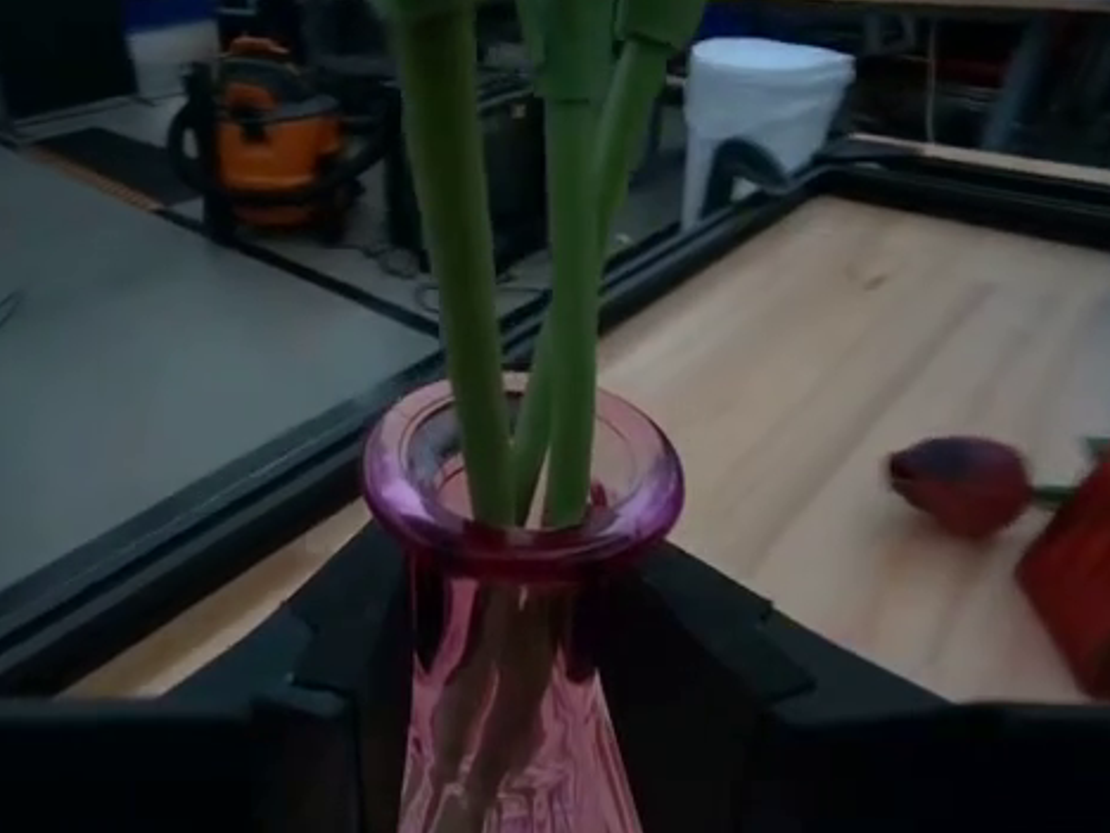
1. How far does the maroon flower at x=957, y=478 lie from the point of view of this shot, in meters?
0.256 meters
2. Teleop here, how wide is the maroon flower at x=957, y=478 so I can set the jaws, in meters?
0.045 meters
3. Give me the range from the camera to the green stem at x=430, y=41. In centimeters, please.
6.0 centimeters
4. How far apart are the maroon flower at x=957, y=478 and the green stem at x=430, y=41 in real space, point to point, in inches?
10.5 inches
